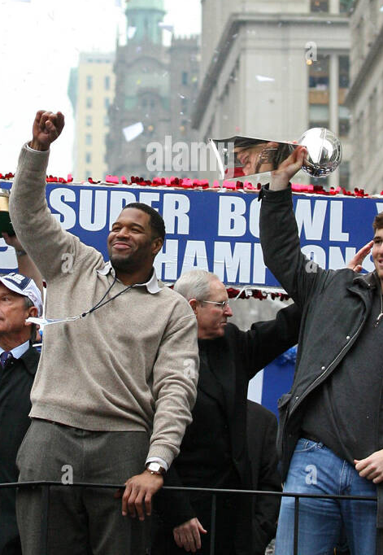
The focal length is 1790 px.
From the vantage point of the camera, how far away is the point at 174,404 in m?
5.39

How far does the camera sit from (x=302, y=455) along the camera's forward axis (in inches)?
218

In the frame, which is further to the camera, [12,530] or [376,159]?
[376,159]

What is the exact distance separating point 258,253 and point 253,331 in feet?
5.09

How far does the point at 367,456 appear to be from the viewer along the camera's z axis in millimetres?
5413

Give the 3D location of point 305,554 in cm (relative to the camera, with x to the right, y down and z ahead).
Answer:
(34, 82, 535)

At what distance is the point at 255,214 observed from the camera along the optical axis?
26.2 ft

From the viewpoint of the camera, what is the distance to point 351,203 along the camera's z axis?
26.4 feet

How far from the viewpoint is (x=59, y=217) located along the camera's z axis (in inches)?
307

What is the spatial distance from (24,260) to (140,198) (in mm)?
930

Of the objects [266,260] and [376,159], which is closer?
[266,260]

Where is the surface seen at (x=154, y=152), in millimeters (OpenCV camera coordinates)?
(-204, -695, 9947)

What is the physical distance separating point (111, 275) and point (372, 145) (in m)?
69.3

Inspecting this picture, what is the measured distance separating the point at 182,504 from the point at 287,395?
0.55 m

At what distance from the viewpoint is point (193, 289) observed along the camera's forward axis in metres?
6.45

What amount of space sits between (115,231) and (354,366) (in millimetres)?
858

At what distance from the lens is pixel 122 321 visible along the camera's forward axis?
5535 mm

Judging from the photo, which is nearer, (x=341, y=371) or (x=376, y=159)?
(x=341, y=371)

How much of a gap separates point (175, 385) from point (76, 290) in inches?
17.6

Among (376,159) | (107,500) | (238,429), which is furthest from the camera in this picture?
(376,159)

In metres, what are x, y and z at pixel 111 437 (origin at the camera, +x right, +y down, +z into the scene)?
(-0.24, 0.48, 5.41)

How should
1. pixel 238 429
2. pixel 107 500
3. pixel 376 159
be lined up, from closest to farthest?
pixel 107 500 → pixel 238 429 → pixel 376 159

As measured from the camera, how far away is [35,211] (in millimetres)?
5601
